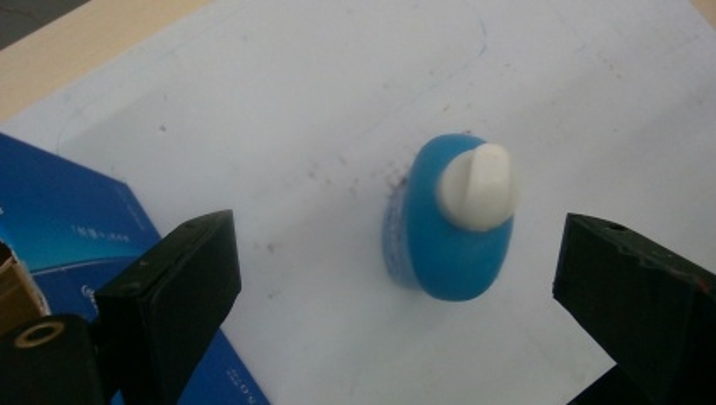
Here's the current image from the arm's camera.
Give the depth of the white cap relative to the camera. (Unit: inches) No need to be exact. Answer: Approximately 6 in
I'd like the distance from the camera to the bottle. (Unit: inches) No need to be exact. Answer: Approximately 6 in
